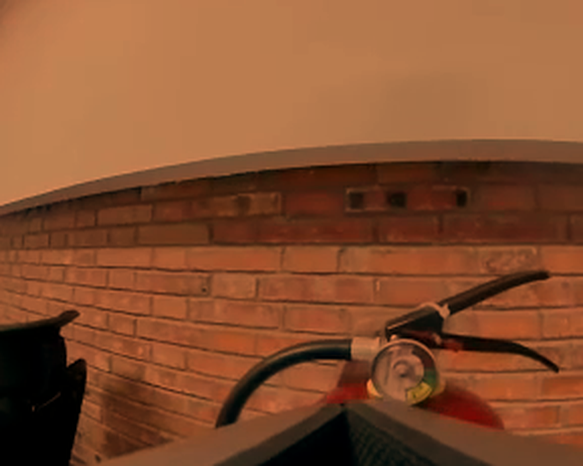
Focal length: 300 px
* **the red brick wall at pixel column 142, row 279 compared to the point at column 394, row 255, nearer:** the point at column 394, row 255
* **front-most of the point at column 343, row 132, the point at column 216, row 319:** the point at column 343, row 132
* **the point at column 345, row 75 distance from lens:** 45.2 cm
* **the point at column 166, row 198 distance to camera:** 75.6 cm
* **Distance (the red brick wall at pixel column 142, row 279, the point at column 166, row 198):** 21.5 cm
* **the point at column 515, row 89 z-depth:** 35.4 cm
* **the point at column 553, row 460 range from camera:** 4.5 cm
